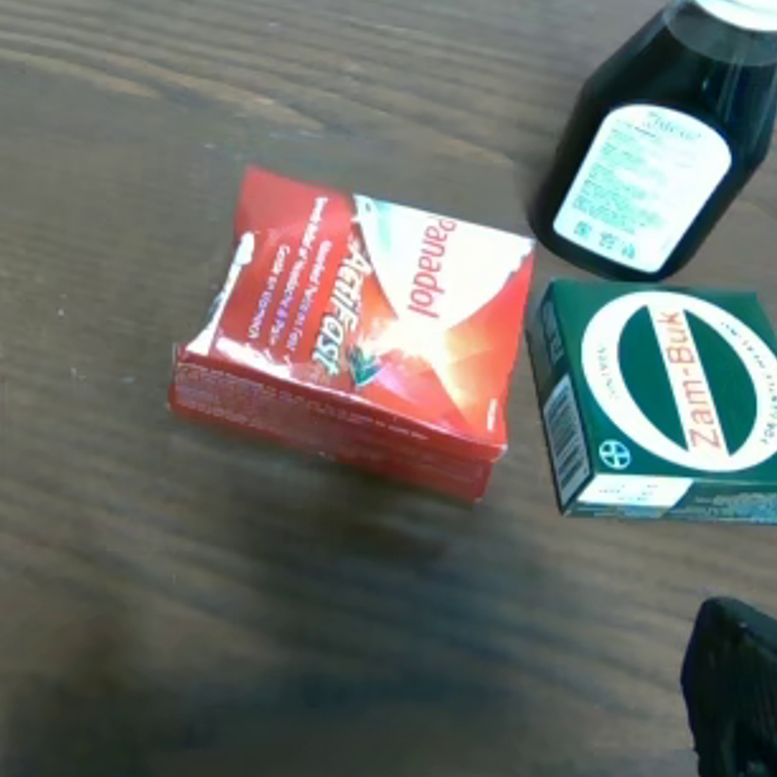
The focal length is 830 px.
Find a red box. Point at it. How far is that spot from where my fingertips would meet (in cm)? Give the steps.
Where the fingertips would meet: at (266, 646), depth: about 9.5 cm
Red box: at (361, 333), depth: about 20.9 cm
Ahead = object depth - fingertip depth = 20.9 - 9.5 = 11.4 cm
Right of the fingertips: about 2.3 cm
Down from the fingertips: about -3.9 cm
Straight-line distance = sqrt(ahead^2 + right^2 + down^2) = sqrt(11.4^2 + 2.3^2 + (-3.9)^2) = 12.3 cm
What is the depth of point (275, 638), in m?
0.20
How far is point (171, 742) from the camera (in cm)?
18.2
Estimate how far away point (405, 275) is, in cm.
21.9
